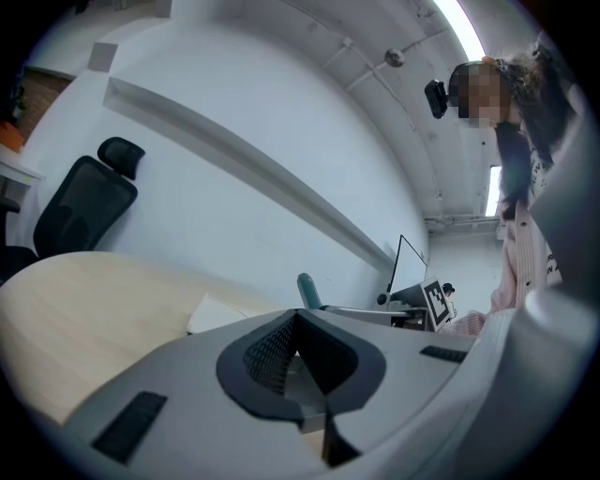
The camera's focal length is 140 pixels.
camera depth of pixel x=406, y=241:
142.5 centimetres
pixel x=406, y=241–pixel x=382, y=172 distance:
87.3 centimetres
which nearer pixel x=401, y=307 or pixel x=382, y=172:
Pixel x=401, y=307
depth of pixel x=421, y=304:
13.1 centimetres
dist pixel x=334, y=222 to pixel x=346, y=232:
17.6 centimetres
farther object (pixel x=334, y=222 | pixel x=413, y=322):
Pixel x=334, y=222
